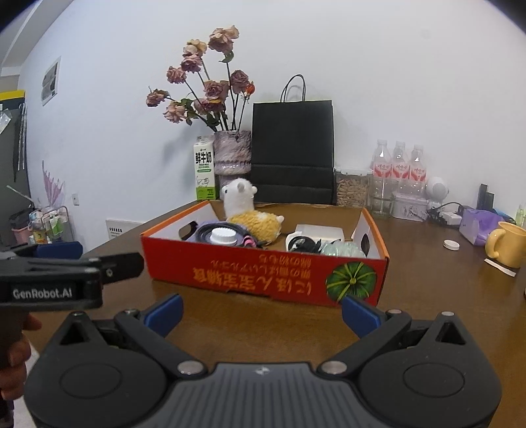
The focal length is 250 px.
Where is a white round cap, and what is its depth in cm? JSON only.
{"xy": [222, 235], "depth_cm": 37.0}
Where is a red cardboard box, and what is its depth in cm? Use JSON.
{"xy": [273, 272], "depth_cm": 28.4}
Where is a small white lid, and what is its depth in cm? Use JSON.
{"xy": [453, 246], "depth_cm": 41.6}
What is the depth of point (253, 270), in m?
0.29
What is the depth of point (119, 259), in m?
0.15
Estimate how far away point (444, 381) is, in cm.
4.0
